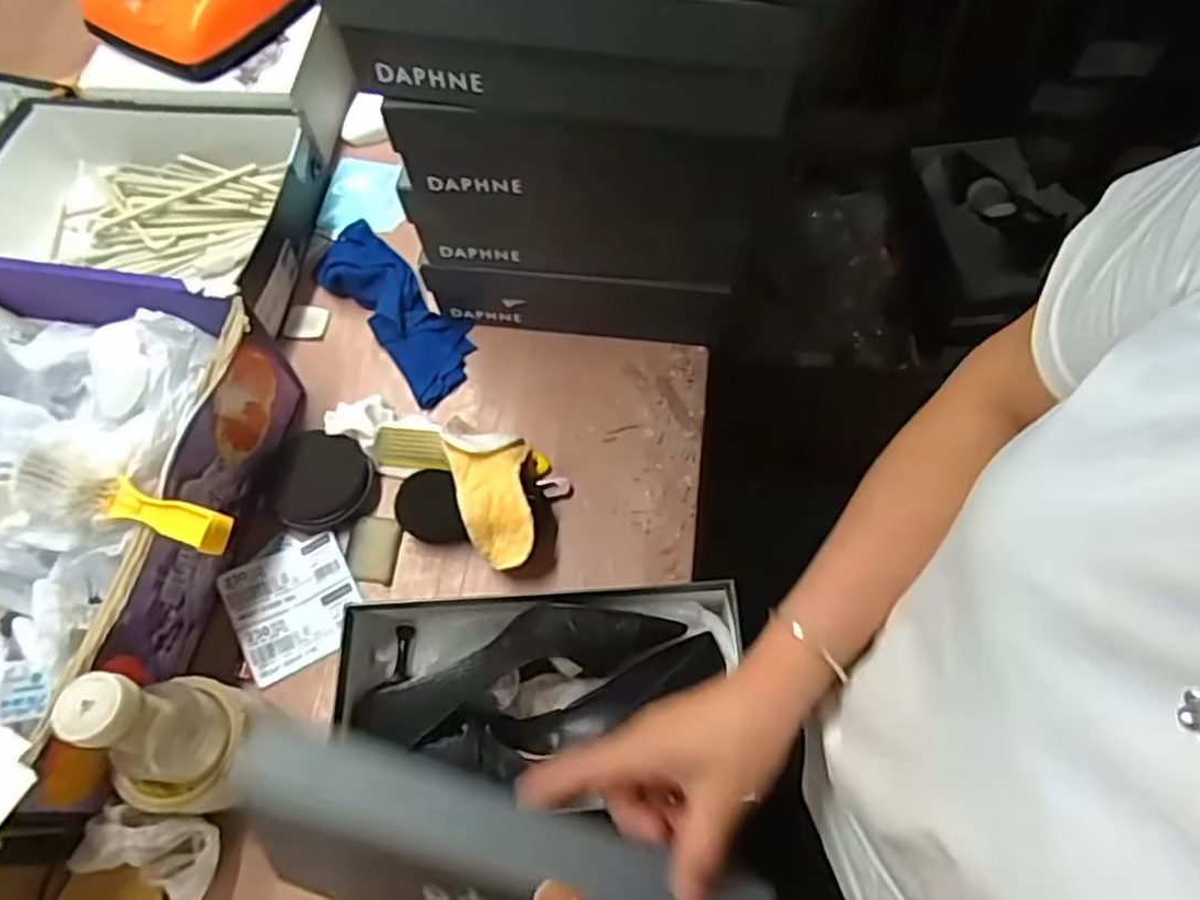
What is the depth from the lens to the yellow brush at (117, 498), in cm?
52.7
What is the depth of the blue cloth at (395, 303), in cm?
78.0
